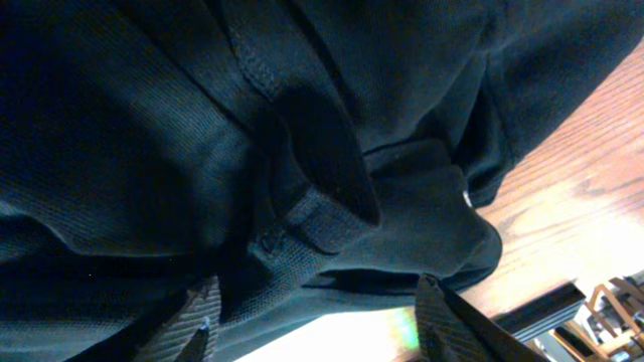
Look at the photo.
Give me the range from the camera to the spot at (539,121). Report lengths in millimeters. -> 148
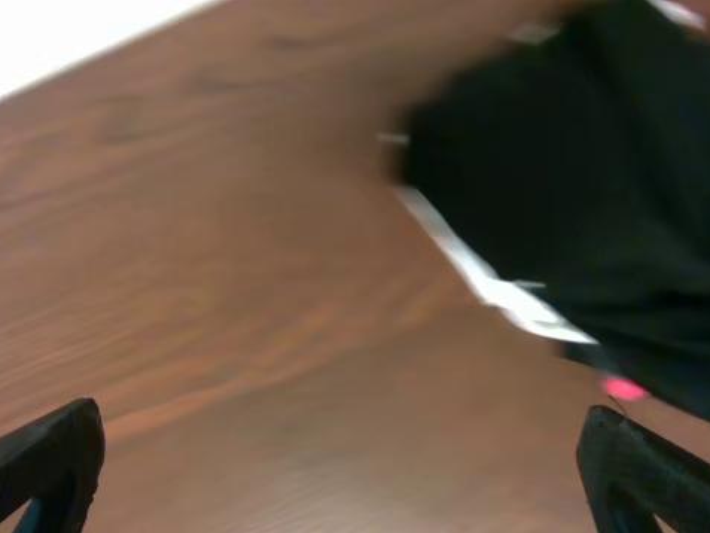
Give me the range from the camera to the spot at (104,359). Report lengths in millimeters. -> 375
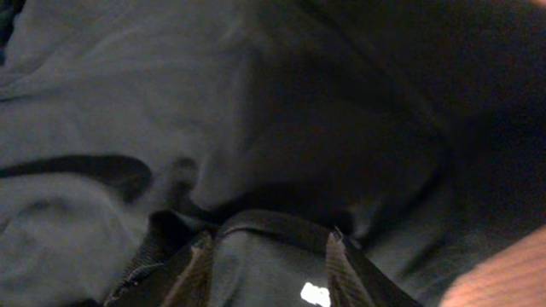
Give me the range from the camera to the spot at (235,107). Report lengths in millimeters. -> 171
